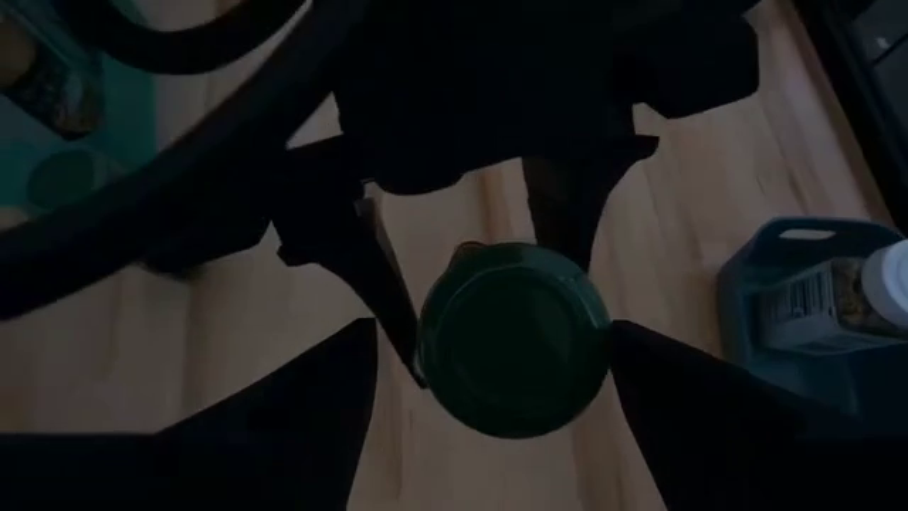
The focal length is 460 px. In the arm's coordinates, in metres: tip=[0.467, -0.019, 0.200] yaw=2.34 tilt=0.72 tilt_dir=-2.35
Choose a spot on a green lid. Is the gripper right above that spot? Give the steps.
Green lid: at (514, 338)
Where the gripper would land: (502, 337)
Gap right in the image ≈ 0.002 m
Gap up in the image ≈ -0.001 m
Image right, in the arm's axes = (cos(yaw), sin(yaw)) = (cos(2.34), sin(2.34)) = (-0.696, 0.718)
Image up, in the arm's axes = (-sin(yaw), cos(yaw)) = (-0.718, -0.696)
Move = gap right * image right + gap up * image up = 0.002 * (-0.696, 0.718) + (-0.001) * (-0.718, -0.696) = (-0.001, 0.002) m
New position = tip + move = (0.467, -0.019) + (-0.001, 0.002) = (0.466, -0.017) m
Distance to move = sqrt((-0.001)^2 + 0.002^2) = 0.002 m
Lined up (within 0.02 m)? 0.002 < 0.02, so yes
